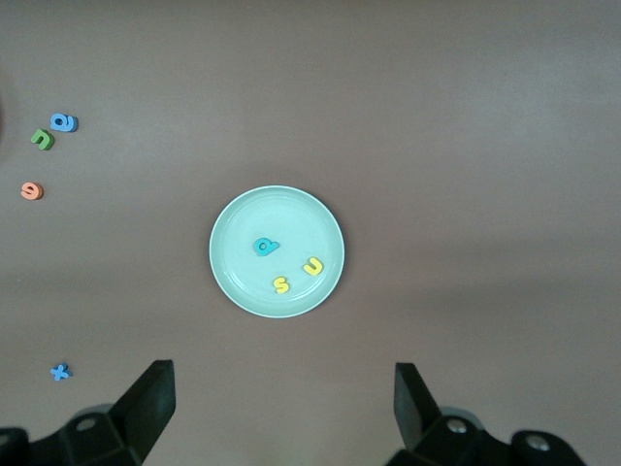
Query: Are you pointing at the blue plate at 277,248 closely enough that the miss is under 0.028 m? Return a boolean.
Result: false
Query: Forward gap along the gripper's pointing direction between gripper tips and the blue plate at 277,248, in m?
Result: roughly 0.408 m
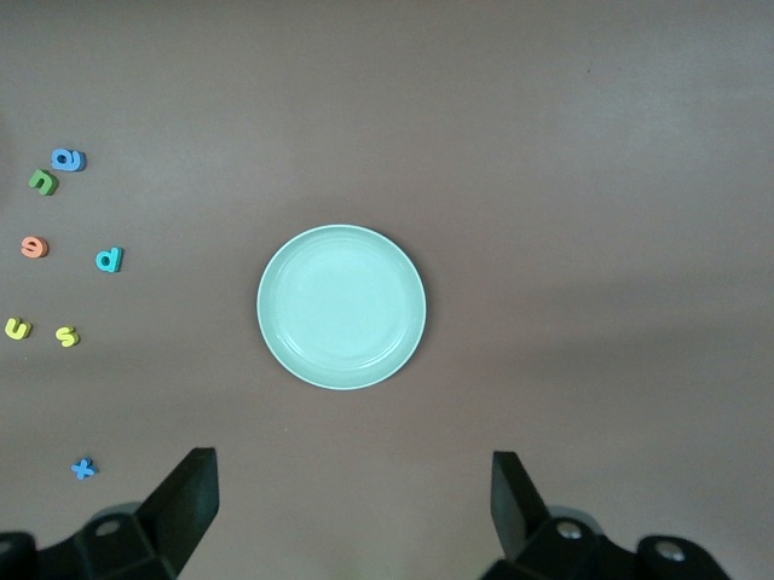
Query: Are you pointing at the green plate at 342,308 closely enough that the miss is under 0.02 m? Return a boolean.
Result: false
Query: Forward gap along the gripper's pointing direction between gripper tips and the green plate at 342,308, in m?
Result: roughly 0.408 m
